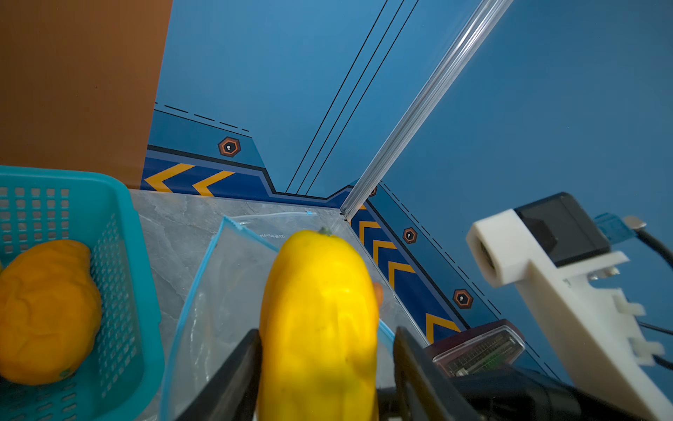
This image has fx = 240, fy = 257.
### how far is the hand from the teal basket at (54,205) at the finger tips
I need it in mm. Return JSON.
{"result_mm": 365}

